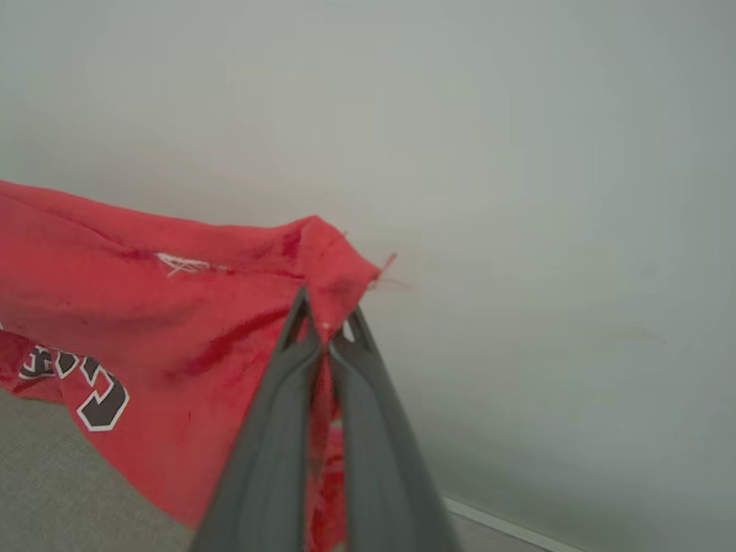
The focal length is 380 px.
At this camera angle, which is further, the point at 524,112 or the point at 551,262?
the point at 551,262

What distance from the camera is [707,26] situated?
0.611 feet

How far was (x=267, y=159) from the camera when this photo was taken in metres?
0.28

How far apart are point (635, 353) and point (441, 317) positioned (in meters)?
0.14

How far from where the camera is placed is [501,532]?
0.965ft

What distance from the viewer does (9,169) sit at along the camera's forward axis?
14.18 inches

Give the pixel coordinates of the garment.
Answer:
(87,283)

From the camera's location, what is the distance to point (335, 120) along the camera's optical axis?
0.25 meters

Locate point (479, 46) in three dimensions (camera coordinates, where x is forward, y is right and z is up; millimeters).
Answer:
(212, 61, 127)

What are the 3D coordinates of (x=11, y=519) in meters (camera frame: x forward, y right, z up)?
(0.178, -0.197, -0.136)

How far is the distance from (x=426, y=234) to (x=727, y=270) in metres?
0.18

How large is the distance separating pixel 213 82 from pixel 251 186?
7.9 centimetres

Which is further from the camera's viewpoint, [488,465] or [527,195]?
[488,465]

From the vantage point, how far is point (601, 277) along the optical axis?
0.871 feet

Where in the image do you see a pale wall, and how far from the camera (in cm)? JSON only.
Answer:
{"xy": [562, 192], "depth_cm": 24.2}

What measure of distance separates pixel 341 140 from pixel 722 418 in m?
0.35

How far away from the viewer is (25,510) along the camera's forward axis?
0.18 meters

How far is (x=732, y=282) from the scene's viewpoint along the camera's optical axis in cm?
24.5

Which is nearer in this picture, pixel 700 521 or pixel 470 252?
pixel 470 252
